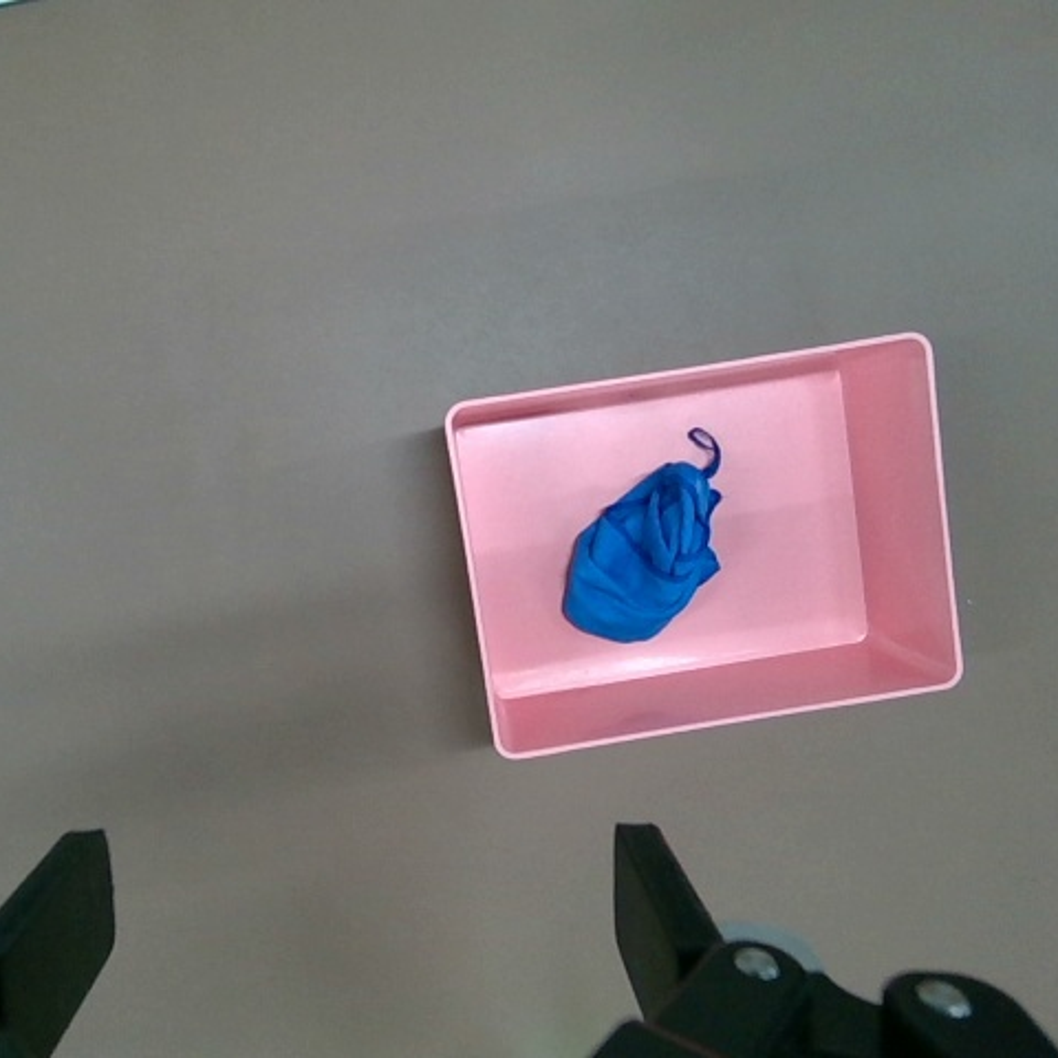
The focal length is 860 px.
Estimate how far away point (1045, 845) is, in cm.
69.1
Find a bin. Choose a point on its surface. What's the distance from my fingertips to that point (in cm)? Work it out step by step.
Where the fingertips would meet: at (363, 843), depth ≈ 16.4 cm
Bin: at (900, 508), depth ≈ 60.7 cm
Forward = object depth - fingertip depth = 60.7 - 16.4 = 44.3 cm
Right of the fingertips ≈ 35.5 cm
Down from the fingertips ≈ -7.7 cm
Total distance = √(forward² + right² + down²) = √(44.3² + 35.5² + (-7.7)²) = 57.3 cm
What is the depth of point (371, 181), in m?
0.629
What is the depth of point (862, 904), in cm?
69.5
